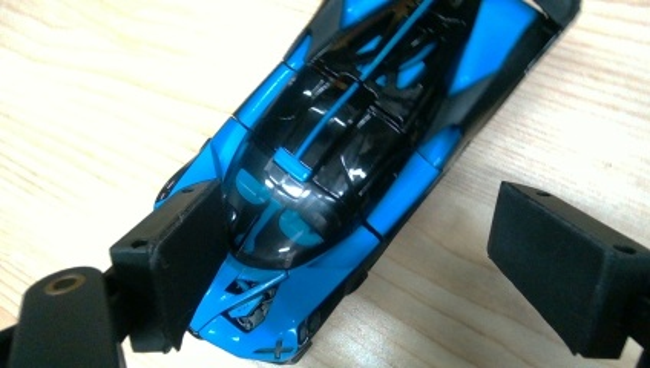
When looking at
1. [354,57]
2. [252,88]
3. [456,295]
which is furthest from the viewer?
[252,88]

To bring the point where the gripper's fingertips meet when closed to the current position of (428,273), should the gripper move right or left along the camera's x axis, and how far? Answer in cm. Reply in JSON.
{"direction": "right", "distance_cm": 2.6}

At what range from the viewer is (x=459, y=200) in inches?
4.49

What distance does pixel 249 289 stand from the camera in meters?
0.086

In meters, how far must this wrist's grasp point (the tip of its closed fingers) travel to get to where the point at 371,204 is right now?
0.019

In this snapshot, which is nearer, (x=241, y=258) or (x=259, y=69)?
(x=241, y=258)

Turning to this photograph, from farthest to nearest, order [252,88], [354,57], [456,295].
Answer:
[252,88] > [456,295] > [354,57]

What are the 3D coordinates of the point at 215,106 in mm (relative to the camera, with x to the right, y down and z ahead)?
(-45, -32, 137)

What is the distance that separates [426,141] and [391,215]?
0.075 feet

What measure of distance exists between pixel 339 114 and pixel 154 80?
98mm

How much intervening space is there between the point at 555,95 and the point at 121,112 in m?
0.171

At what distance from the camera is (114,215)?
137 millimetres

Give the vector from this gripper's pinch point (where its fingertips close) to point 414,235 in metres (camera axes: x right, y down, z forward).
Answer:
(0.022, 0.011, 0.002)

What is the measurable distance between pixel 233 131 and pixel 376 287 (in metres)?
0.069

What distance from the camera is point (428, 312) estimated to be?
110 mm

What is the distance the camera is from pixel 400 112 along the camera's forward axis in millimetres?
93

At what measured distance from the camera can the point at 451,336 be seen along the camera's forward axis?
0.107 meters

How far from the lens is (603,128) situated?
110 millimetres

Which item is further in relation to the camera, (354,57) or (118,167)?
(118,167)

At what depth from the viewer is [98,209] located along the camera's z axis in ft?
0.454

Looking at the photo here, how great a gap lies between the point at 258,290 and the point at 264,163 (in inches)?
1.29

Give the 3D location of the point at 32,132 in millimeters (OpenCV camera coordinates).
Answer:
(-134, -23, 152)

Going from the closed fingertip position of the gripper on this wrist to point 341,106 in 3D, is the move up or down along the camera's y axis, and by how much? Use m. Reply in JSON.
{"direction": "up", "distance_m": 0.027}

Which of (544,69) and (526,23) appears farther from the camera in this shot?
(544,69)

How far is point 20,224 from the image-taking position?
144 mm

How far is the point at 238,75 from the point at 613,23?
138 mm

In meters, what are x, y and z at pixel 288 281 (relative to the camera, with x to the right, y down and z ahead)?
(-0.009, 0.025, 0.085)
